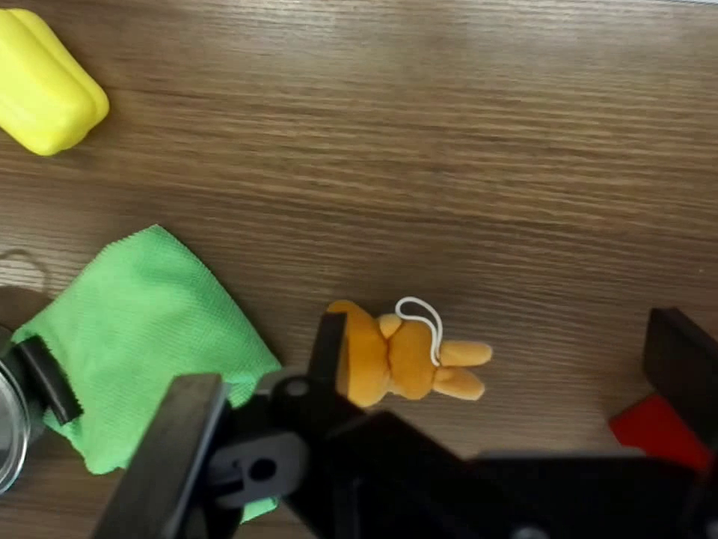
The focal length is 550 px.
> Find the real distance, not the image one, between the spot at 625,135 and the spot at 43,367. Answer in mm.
318 millimetres.
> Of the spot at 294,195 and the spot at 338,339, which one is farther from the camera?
The spot at 294,195.
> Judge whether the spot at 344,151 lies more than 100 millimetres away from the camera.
Yes.
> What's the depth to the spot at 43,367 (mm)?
299 millimetres.
